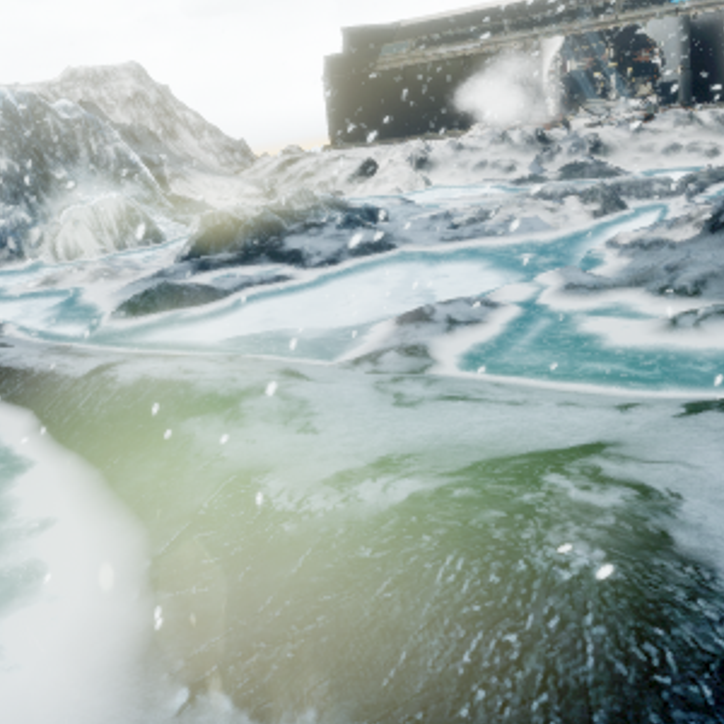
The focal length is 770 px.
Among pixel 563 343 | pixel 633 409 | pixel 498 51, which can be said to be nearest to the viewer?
pixel 633 409

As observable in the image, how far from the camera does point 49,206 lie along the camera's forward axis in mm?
21352

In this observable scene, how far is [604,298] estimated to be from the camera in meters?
11.0

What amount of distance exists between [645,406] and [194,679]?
4404mm

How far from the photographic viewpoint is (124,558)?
5.79 metres

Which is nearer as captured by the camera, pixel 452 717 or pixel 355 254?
pixel 452 717

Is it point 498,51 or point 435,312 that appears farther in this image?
point 498,51

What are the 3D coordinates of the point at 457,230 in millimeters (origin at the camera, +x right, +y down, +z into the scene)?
(1783, -2687, 15768)

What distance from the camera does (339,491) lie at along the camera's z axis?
5595 mm

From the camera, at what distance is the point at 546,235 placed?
49.7 feet

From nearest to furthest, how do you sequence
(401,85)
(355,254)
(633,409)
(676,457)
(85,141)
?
(676,457)
(633,409)
(355,254)
(85,141)
(401,85)

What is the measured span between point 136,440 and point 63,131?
20307 mm

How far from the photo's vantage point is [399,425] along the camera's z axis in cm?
688

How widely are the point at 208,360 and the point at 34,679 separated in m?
4.72

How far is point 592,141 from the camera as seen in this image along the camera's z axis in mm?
22512

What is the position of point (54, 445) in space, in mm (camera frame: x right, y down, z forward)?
(-3210, 862, 7742)

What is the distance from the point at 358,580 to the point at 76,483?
3534 millimetres

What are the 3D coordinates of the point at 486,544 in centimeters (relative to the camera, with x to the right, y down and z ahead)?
(61, 94, 449)

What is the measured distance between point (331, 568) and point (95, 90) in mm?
27620

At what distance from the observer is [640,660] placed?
3847 millimetres

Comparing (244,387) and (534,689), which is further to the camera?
(244,387)

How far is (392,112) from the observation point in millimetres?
29895

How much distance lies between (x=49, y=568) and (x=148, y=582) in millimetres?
1109
